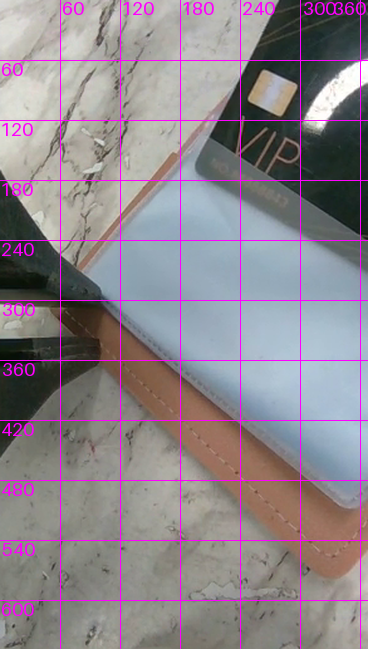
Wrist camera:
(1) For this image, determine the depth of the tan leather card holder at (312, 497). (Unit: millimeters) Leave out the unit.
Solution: 122
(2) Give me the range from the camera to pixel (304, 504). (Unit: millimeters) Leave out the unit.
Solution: 122
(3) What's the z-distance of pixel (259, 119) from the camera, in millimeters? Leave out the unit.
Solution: 143
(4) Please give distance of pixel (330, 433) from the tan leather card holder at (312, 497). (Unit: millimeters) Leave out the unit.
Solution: 17
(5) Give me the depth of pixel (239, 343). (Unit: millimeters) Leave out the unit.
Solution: 133
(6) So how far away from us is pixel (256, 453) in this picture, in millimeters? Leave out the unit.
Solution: 128
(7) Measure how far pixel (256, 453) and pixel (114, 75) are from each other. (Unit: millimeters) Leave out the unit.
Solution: 131
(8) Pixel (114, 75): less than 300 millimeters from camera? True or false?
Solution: true
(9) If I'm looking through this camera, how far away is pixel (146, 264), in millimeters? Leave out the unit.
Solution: 147
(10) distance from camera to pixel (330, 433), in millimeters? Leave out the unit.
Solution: 116
